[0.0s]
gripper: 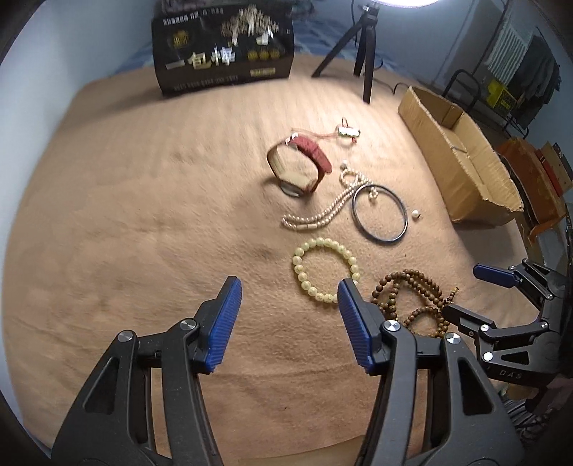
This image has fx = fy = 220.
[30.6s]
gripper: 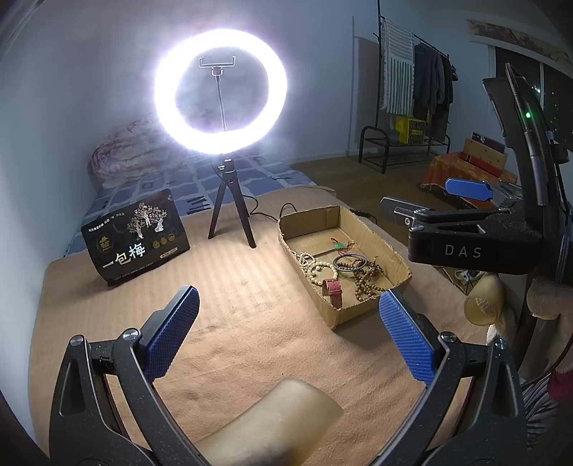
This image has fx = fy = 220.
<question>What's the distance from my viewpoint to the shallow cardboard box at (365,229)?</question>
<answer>46cm</answer>
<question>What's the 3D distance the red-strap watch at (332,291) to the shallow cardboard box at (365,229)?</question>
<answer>20cm</answer>
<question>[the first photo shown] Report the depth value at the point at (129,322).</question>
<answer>14cm</answer>
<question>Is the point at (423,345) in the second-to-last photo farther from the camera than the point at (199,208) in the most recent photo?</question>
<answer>No</answer>
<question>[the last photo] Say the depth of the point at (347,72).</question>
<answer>172cm</answer>
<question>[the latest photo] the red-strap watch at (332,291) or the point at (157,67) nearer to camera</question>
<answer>The red-strap watch at (332,291)</answer>
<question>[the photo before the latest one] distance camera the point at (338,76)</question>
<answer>39cm</answer>
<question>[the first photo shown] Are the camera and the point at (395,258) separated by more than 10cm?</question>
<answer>Yes</answer>
